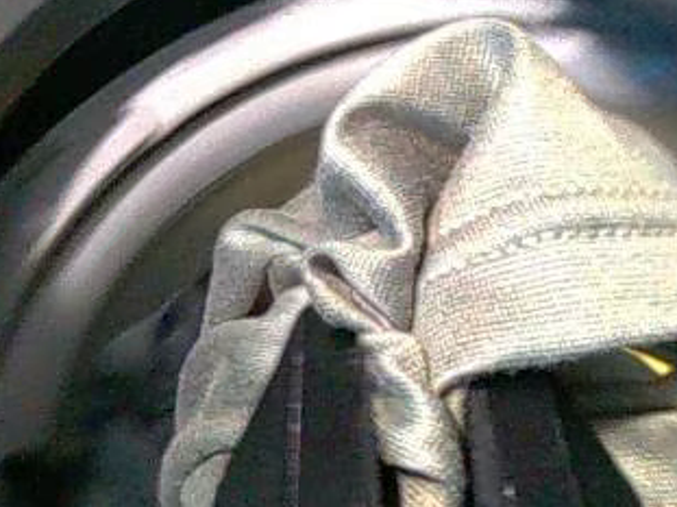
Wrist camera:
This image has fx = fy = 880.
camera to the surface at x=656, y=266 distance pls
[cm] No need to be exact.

9 centimeters

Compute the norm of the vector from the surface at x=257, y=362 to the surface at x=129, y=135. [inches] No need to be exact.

12 inches

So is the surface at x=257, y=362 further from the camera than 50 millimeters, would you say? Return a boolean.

true

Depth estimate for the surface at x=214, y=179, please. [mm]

395 millimeters

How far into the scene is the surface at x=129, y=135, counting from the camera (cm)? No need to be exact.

40 centimeters

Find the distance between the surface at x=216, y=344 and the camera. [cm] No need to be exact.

12 centimeters

